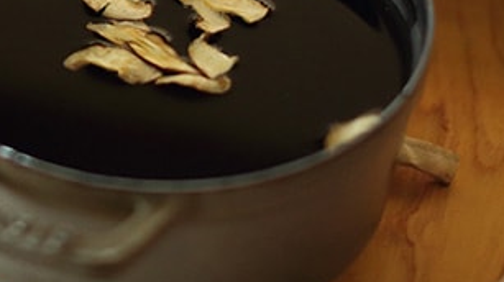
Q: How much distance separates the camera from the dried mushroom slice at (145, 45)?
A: 81.1 cm
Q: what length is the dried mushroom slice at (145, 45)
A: 4.6 cm
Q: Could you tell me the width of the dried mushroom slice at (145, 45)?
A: 1.2 cm
